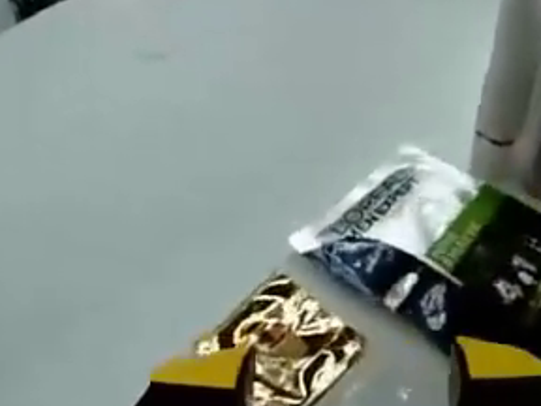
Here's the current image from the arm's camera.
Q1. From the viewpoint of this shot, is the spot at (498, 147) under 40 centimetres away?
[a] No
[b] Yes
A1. b

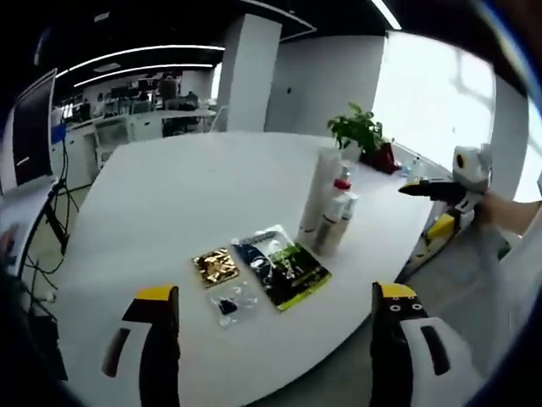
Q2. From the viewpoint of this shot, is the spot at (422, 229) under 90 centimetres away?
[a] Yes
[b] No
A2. a

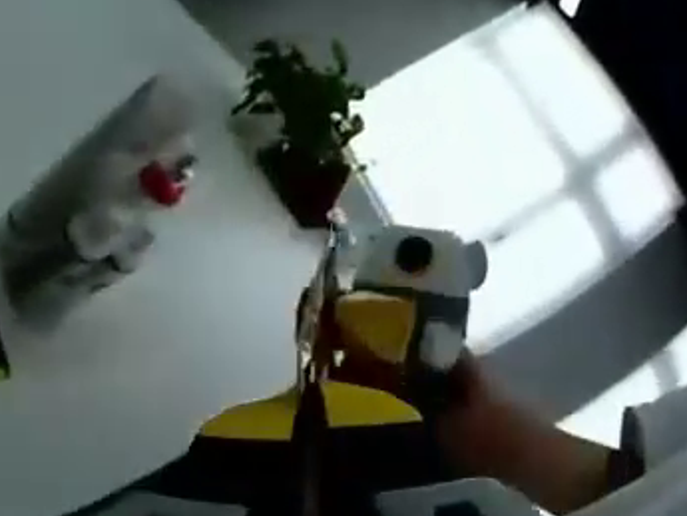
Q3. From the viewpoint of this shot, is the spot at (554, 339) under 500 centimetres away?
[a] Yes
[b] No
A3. a

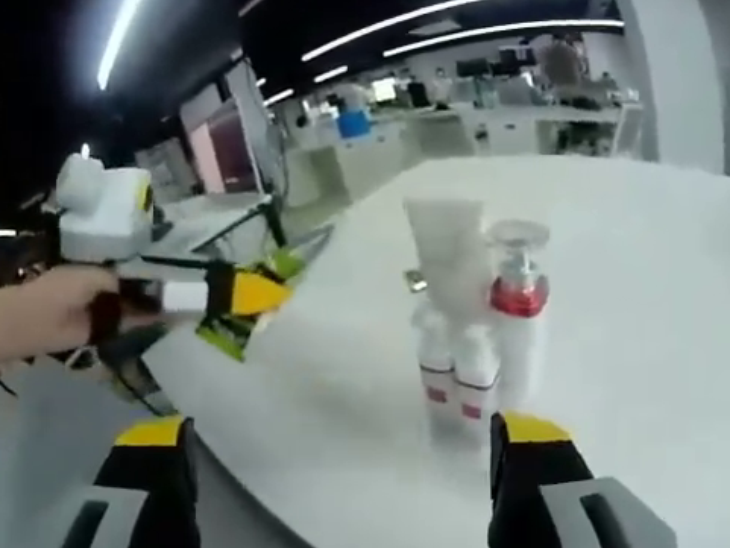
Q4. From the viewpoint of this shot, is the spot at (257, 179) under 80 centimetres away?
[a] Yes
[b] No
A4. a

